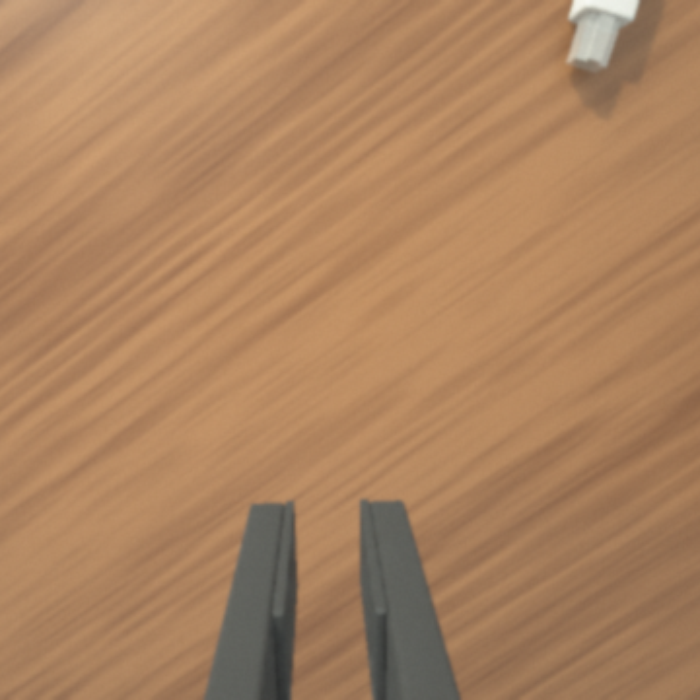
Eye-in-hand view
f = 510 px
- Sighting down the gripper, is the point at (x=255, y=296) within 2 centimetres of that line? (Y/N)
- N.
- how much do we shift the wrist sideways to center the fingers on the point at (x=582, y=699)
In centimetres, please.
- Right by 12.7 centimetres.
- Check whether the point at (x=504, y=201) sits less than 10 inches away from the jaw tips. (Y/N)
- Y.
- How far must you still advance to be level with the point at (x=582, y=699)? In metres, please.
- 0.102 metres.
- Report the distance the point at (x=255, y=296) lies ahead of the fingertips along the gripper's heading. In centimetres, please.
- 10.3 centimetres.
